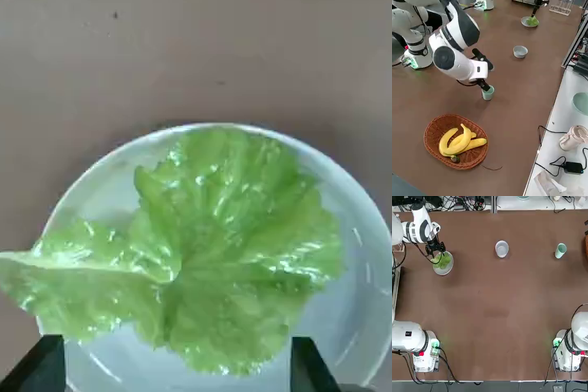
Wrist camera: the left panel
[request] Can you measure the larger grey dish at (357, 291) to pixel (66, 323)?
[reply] ~15.0 cm
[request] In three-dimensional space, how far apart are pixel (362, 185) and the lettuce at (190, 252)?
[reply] ~9.3 cm
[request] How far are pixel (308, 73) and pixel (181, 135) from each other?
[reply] ~6.7 cm
